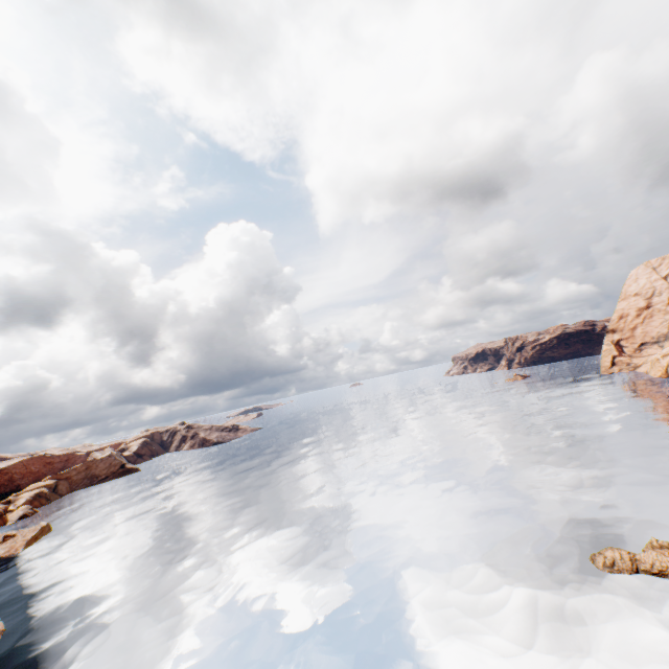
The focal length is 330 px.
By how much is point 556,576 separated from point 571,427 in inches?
1448

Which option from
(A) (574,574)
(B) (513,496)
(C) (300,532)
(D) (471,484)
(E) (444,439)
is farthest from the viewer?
(E) (444,439)

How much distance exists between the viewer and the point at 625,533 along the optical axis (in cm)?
2355

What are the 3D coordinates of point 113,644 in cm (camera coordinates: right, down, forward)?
(-1586, 2224, 2400)

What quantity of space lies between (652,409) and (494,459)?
91.6ft

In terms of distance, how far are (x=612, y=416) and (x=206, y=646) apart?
59143 mm

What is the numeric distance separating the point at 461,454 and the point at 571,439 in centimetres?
1427

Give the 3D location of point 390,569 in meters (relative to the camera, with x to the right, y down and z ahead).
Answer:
(4.27, 17.90, 25.52)

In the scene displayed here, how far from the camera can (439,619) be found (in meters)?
19.7

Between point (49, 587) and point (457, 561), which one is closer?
point (457, 561)

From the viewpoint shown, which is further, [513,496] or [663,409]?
[663,409]

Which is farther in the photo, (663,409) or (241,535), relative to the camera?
(663,409)

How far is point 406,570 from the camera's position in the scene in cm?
2494

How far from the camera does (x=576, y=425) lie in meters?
50.5

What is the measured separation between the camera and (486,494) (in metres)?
34.3

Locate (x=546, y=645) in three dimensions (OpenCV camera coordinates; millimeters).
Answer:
(10481, 15398, 16562)

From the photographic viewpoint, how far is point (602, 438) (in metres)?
42.8

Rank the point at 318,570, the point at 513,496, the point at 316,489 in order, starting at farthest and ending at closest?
1. the point at 316,489
2. the point at 513,496
3. the point at 318,570

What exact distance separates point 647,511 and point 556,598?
1277cm

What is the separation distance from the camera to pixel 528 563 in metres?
22.7

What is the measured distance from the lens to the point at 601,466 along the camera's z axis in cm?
3484

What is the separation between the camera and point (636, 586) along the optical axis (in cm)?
1883

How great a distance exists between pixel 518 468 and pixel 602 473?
7925mm
